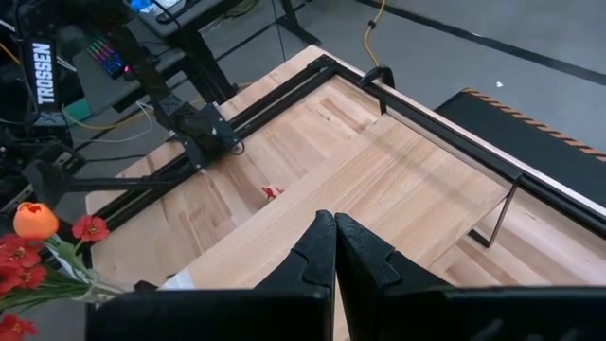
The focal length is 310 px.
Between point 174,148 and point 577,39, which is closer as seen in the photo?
point 174,148

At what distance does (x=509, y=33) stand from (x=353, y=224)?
2.496 metres

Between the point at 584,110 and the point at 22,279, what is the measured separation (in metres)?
2.125

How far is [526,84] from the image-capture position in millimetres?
1727

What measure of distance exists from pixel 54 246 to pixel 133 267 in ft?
0.991

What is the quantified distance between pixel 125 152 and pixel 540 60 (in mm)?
2967

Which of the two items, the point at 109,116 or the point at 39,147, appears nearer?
the point at 39,147

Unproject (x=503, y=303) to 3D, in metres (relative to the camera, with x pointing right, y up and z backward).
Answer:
(0.022, -0.015, -0.035)

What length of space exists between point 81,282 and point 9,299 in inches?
3.12

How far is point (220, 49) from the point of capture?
2.978 m

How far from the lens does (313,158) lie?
646mm

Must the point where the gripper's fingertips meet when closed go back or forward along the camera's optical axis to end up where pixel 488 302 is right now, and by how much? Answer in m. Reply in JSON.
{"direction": "back", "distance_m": 0.074}

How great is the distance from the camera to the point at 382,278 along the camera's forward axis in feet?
0.200

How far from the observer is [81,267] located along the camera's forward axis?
397 millimetres

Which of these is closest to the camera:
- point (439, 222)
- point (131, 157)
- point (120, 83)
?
point (439, 222)

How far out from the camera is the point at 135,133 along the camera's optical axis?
8.400ft

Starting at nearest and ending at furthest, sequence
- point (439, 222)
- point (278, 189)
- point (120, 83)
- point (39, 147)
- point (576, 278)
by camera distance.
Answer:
point (439, 222) < point (576, 278) < point (39, 147) < point (278, 189) < point (120, 83)

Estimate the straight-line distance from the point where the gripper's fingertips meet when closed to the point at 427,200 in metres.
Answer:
0.280

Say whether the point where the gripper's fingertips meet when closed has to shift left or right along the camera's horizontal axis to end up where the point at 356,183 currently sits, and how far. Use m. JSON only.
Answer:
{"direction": "right", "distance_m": 0.051}

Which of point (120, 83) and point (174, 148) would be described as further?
point (120, 83)

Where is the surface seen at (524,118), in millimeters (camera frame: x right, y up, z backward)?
(1121, 266, -1580)

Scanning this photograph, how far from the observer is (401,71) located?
210.4cm

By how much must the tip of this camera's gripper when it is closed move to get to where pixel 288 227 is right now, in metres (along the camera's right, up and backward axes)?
(-0.037, -0.056, -0.283)

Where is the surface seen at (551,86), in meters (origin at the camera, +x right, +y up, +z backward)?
(1.337, 0.459, -1.669)

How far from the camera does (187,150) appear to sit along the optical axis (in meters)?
0.723

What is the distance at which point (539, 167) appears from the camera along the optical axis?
140.7 cm

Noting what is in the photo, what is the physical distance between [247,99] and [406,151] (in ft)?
1.823
